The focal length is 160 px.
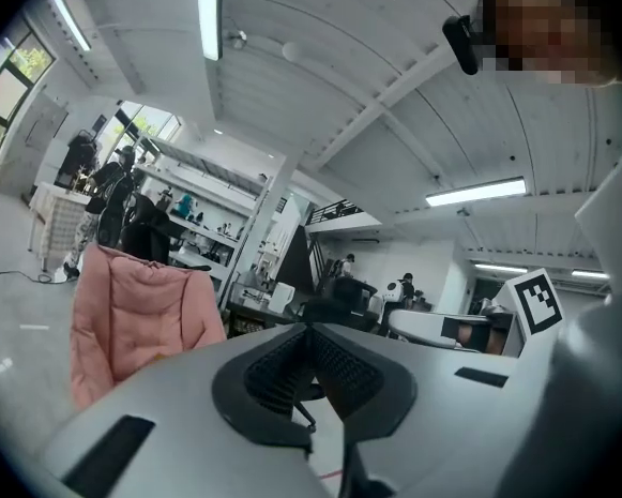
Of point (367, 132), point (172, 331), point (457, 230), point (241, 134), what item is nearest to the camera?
point (172, 331)

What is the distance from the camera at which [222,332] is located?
67.7 centimetres

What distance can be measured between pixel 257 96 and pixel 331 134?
1136mm

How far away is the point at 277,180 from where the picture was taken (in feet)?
7.728

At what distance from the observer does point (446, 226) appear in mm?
2695

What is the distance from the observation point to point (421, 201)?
2505 millimetres

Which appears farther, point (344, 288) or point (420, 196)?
point (420, 196)

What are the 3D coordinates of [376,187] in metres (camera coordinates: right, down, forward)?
(1.189, -1.104, 2.718)

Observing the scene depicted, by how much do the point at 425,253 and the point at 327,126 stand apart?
11.299 ft

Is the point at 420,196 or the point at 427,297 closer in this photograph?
the point at 420,196

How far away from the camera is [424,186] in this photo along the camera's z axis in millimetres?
2129

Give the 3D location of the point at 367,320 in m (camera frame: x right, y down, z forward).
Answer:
(0.339, 0.430, 0.900)

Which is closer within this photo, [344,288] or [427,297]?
[344,288]

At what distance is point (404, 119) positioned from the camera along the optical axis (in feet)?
4.243

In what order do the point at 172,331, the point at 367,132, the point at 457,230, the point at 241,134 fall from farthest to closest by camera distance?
the point at 457,230 > the point at 241,134 > the point at 367,132 > the point at 172,331

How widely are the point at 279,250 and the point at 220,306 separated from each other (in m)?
2.673

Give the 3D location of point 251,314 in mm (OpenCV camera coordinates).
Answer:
(-450, 497, 1139)

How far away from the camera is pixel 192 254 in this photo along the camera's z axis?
1968 millimetres

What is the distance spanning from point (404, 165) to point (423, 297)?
277.9 cm

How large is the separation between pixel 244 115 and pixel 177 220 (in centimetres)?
188.9

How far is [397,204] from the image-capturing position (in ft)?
9.516

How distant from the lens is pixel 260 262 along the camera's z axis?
4417 millimetres

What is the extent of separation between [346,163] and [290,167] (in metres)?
0.906
